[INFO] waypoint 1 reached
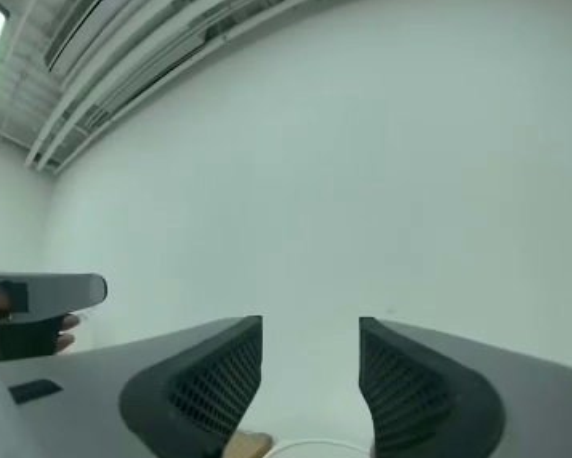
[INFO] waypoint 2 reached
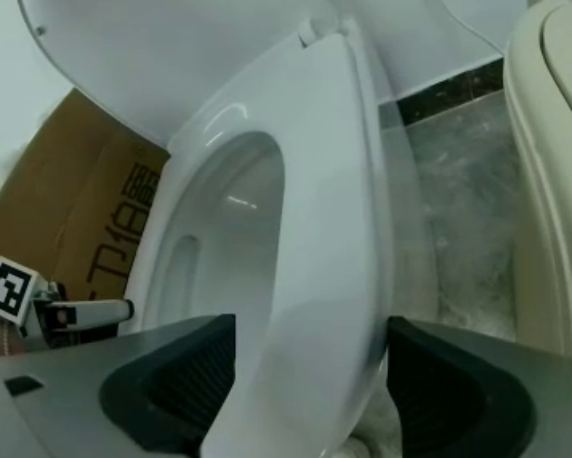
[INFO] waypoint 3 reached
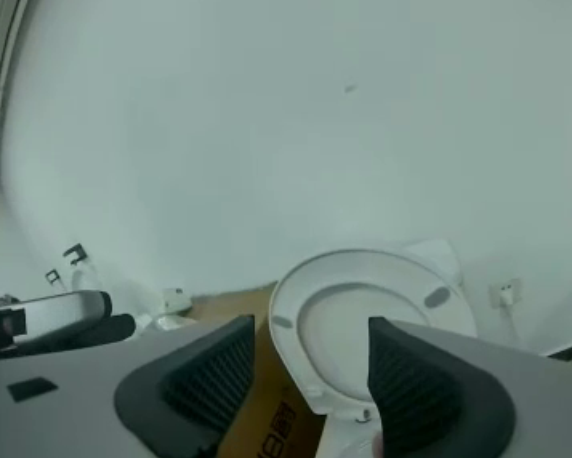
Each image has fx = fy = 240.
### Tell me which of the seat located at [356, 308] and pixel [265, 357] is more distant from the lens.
Pixel [265, 357].

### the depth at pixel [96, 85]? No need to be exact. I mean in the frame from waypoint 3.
~72 cm.

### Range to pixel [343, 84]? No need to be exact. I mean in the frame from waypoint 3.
~44 cm.

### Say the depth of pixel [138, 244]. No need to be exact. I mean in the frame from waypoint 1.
~120 cm.

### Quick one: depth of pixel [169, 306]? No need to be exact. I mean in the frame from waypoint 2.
~32 cm.

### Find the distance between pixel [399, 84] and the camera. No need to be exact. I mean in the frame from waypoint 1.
~72 cm.

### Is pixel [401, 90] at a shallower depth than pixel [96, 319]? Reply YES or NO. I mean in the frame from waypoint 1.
YES.

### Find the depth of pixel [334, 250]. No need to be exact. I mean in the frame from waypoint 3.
~36 cm.

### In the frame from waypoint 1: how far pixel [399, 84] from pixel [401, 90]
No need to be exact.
~3 cm.

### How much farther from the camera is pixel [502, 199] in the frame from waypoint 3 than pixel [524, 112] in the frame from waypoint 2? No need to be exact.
33 cm.

